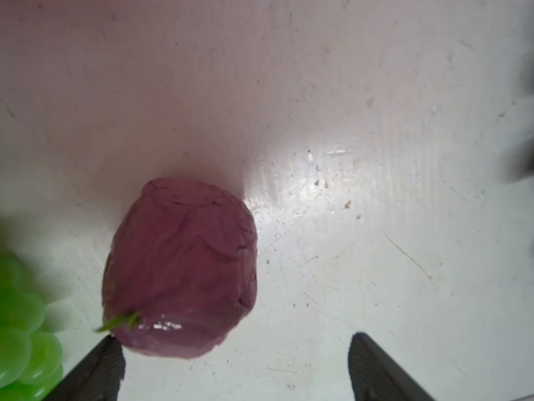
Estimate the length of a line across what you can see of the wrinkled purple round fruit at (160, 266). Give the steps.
Real span ~ 5.0 cm
Edge pixels: (107, 260), (256, 277)
Span in the image = sqrt((256 - 107)**2 + (277 - 260)**2) = 150 px
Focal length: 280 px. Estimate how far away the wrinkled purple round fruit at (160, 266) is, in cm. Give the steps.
Depth = focal length * real span / span in the image = 280 * 5.0 / 150 = 9.3 cm
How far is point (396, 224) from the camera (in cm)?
14.1
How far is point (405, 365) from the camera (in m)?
0.193
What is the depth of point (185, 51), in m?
0.099
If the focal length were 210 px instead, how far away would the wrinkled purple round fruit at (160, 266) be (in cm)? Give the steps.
Depth = focal length * real span / span in the image = 210 * 5.0 / 150 = 7.0 cm
